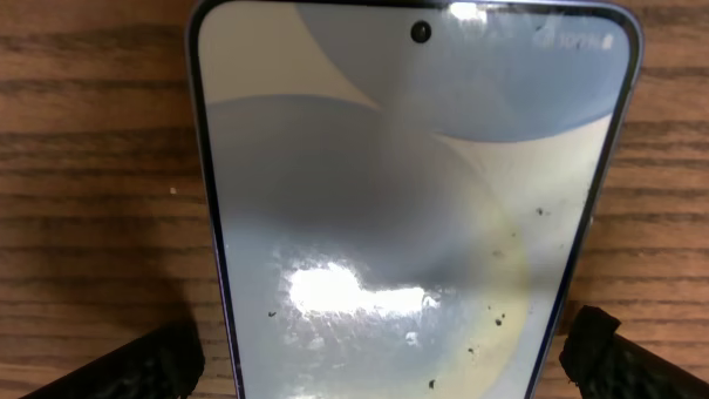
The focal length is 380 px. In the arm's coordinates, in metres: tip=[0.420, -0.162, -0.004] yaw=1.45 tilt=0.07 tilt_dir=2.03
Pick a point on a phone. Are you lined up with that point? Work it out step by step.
Phone: at (409, 121)
Spot straight below the gripper: (363, 346)
Gap right in the picture ≈ 0.008 m
Gap up in the picture ≈ 0.056 m
Picture right, in the arm's axes = (cos(yaw), sin(yaw)) = (cos(1.45), sin(1.45)) = (0.121, 0.993)
Picture up, in the arm's axes = (-sin(yaw), cos(yaw)) = (-0.993, 0.121)
Move = gap right · picture right + gap up · picture up = 0.008 · (0.121, 0.993) + 0.056 · (-0.993, 0.121) = (-0.055, 0.015) m
Goal = tip + move = (0.420, -0.162) + (-0.055, 0.015) = (0.365, -0.147) m
Distance to move = √((-0.055)² + 0.015²) = 0.057 m
Lined up (within 0.02 m)? 0.057 ≥ 0.02, so no
